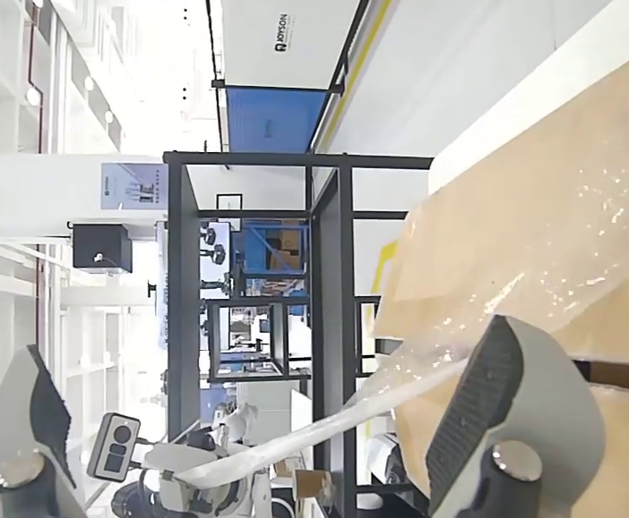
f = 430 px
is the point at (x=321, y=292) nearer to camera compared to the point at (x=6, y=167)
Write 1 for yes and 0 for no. 1
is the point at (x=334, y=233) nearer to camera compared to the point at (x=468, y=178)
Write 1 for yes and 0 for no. 0
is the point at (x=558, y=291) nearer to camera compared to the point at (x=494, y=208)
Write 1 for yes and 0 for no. 1
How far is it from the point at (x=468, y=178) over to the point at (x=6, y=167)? I'd say 152.2 in.
